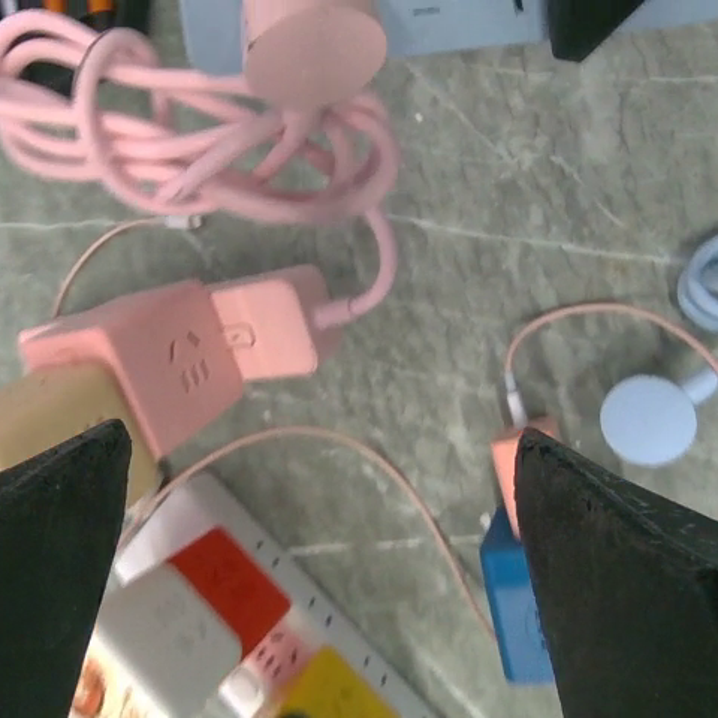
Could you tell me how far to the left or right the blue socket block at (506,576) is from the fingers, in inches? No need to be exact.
It comes to 3 in right.
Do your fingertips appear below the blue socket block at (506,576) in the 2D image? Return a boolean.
False.
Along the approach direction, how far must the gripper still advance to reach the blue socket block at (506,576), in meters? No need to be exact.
0.02 m along the approach axis.
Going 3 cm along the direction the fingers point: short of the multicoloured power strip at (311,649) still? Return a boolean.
false
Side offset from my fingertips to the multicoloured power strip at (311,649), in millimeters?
Maybe 13 mm left.
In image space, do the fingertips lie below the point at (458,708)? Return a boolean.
False.
